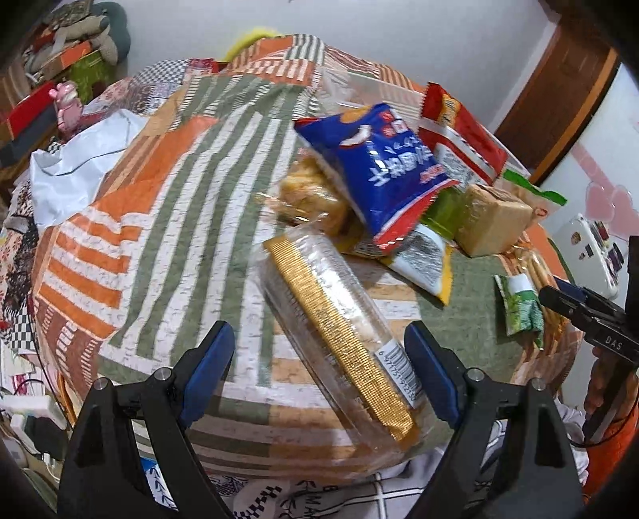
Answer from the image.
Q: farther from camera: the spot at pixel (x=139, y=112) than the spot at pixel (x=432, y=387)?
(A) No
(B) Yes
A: B
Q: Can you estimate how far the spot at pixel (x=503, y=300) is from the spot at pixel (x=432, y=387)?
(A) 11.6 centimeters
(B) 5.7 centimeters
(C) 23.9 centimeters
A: A
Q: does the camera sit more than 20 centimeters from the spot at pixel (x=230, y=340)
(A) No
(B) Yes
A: A
